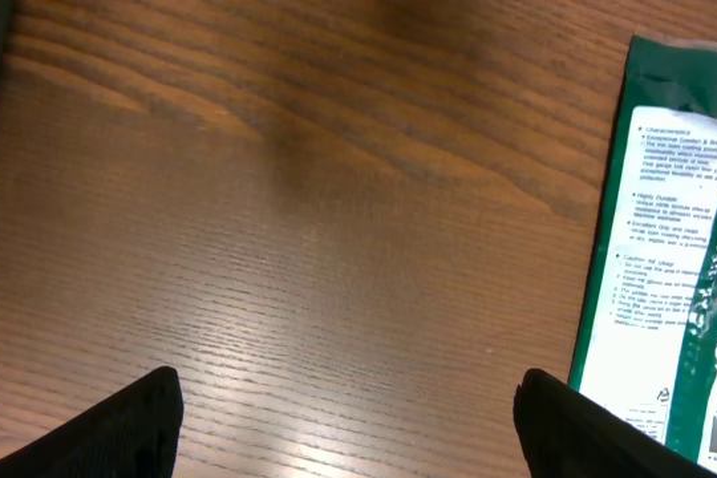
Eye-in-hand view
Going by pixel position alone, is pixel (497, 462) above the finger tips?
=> No.
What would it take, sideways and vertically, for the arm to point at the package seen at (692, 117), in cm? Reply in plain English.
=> To point right at the package seen at (692, 117), I need to shift 18.9 cm right and 3.0 cm up.
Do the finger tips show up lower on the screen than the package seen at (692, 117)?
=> Yes.
